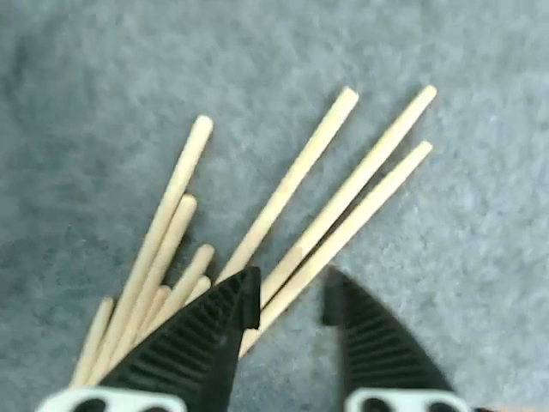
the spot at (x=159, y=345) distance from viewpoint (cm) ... 9
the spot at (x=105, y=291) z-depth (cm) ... 15
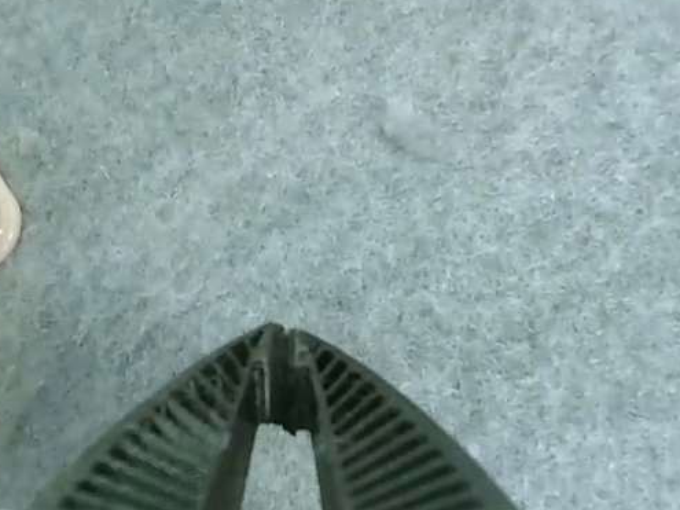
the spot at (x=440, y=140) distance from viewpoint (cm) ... 22
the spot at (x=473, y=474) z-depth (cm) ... 9
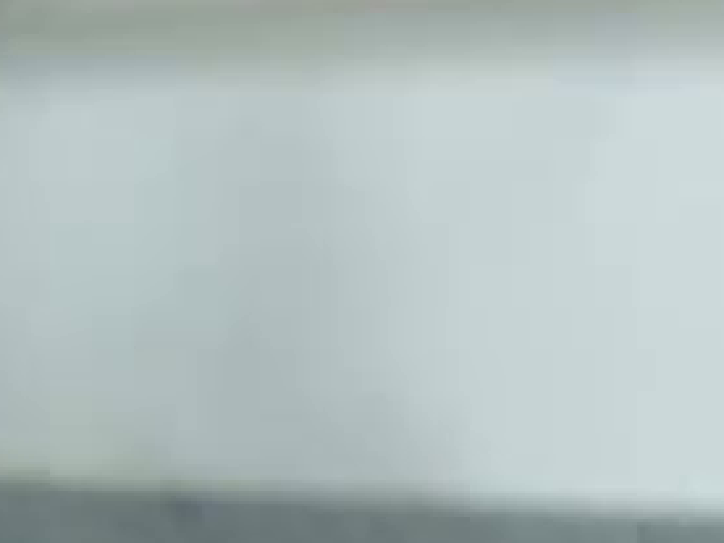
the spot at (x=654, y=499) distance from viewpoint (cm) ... 50
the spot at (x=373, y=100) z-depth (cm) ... 40
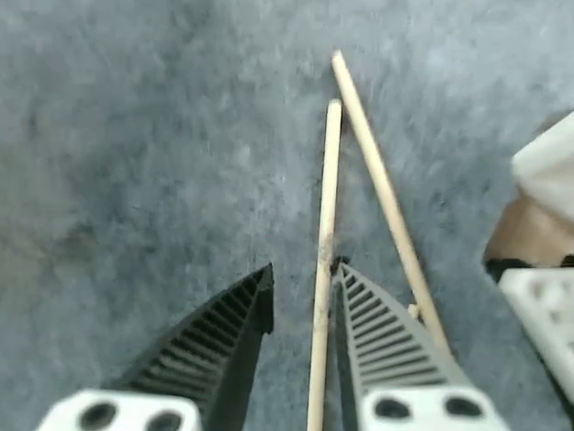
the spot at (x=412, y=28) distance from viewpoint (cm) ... 18
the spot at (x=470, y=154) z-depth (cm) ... 16
